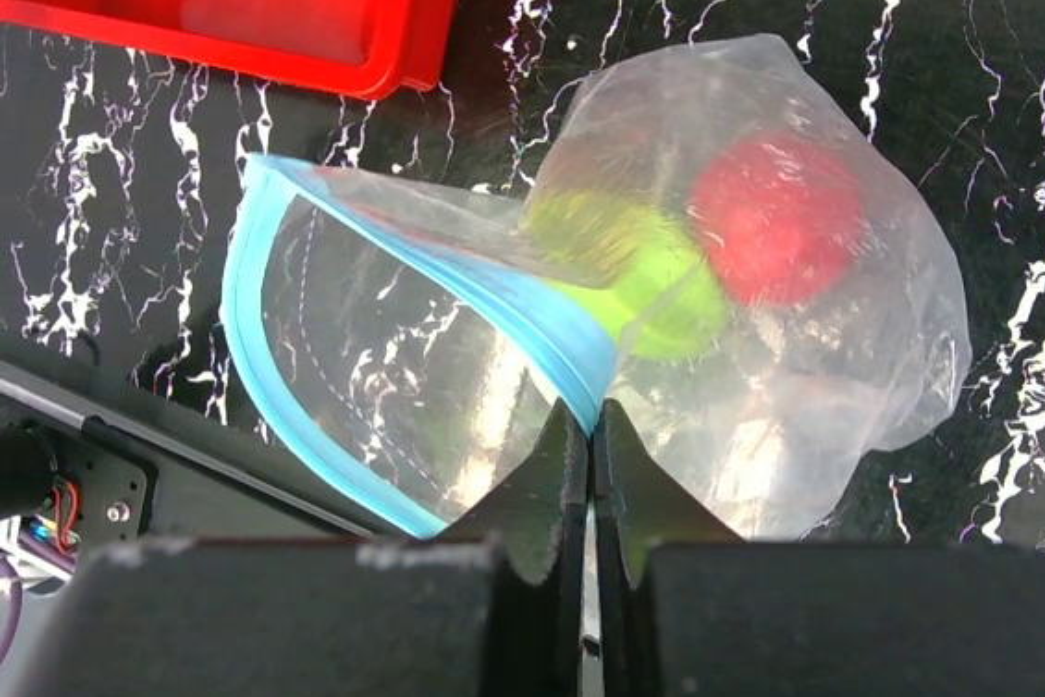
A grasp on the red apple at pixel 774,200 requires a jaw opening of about 84 millimeters.
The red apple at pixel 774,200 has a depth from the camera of 364 millimeters.
